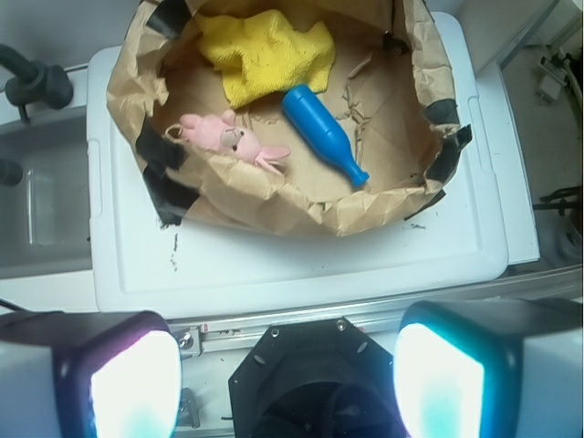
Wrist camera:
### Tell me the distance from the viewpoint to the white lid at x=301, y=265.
31 centimeters.

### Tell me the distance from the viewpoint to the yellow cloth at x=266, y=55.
27 centimeters.

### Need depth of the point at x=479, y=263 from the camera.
31 centimeters.

